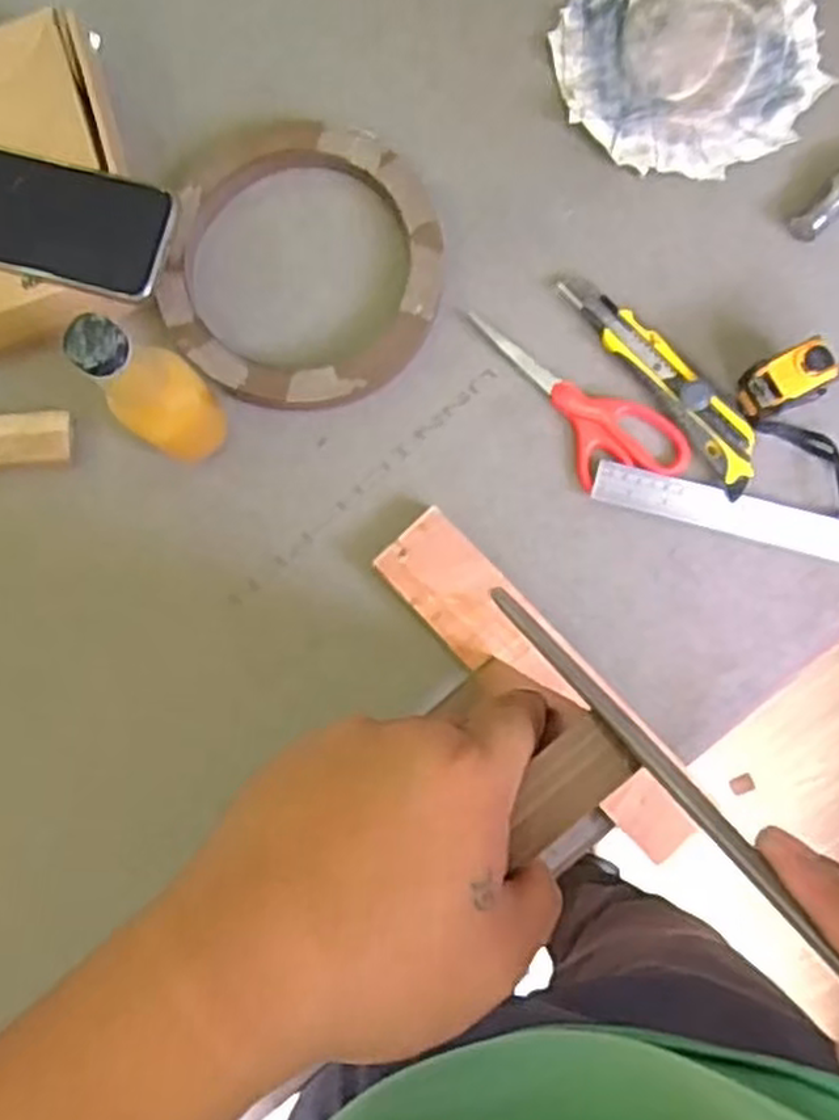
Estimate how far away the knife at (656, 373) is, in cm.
61.9
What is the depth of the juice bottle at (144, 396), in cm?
55.0
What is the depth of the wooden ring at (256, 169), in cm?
64.5
